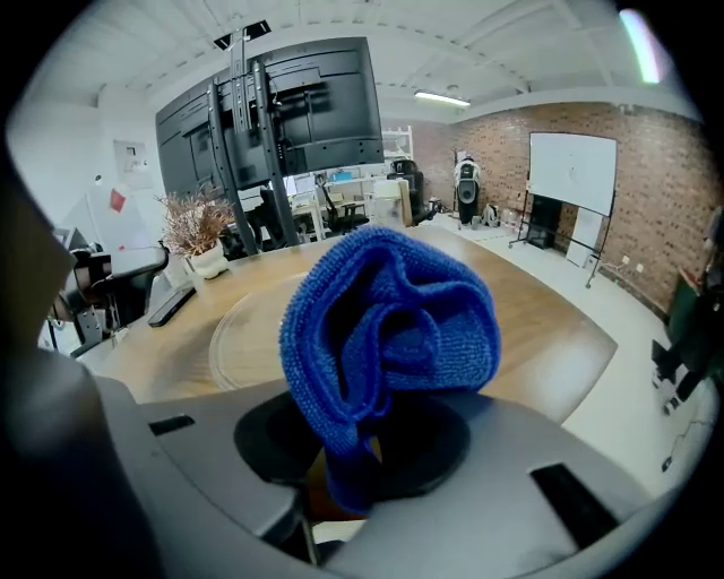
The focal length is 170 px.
Query: the depth at the cloth? No need to be exact.
Result: 8 centimeters
